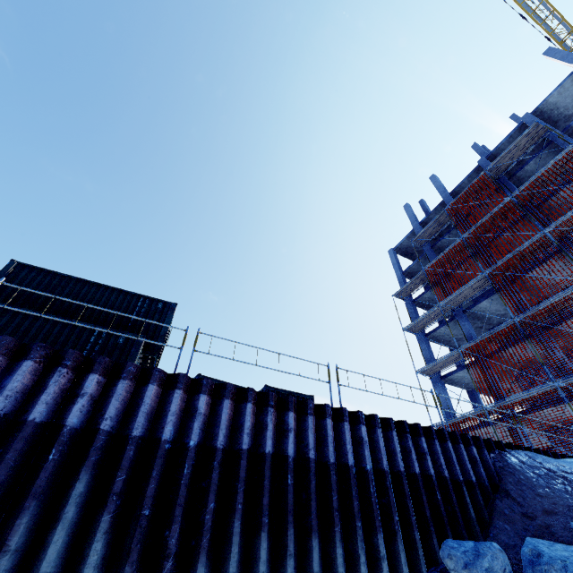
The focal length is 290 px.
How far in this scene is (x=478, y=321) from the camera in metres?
23.8

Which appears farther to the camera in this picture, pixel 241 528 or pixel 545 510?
pixel 545 510

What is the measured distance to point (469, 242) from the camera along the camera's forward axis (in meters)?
23.1

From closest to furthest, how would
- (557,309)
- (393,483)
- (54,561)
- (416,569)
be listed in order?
(54,561) < (416,569) < (393,483) < (557,309)

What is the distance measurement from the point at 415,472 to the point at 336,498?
8.20 feet

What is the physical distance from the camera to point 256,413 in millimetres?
6238

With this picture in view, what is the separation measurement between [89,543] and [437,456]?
7734 mm

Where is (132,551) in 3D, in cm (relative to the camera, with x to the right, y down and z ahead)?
(-219, 378, 408)

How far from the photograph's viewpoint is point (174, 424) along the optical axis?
17.4 ft

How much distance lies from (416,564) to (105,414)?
671 cm

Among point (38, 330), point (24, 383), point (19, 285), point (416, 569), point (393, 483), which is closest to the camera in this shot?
point (24, 383)

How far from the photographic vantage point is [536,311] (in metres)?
16.8

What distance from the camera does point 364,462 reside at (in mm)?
6562

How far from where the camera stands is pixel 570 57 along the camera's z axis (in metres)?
21.4

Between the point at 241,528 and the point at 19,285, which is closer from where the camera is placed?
the point at 241,528

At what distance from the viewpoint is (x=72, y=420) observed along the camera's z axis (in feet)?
15.3

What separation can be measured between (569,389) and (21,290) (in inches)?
1004

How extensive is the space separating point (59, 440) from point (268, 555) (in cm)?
385

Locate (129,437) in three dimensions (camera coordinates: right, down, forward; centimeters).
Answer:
(-267, 256, 487)

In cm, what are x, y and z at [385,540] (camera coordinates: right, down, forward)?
(202, 518, 585)

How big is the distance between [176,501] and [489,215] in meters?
25.2

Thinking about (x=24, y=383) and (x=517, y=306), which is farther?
(x=517, y=306)

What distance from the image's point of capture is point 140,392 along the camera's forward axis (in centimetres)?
543
